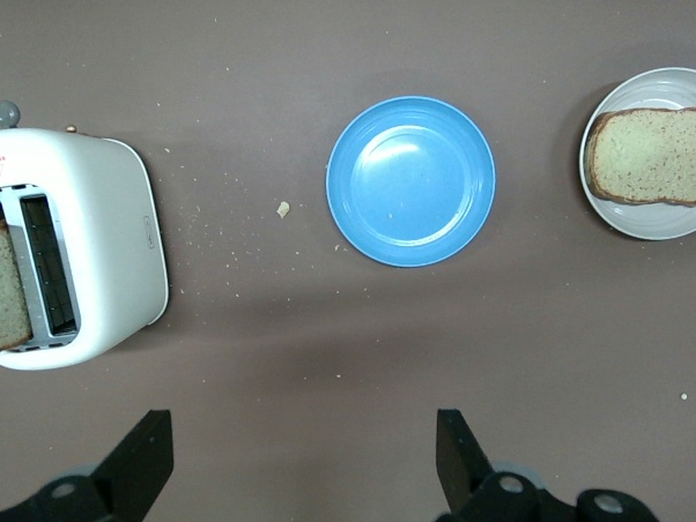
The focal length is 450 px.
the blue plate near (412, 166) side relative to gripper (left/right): right
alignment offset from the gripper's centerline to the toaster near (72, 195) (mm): left 223 / up 90
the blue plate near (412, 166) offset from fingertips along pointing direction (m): 0.387
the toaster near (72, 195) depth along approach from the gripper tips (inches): 9.4
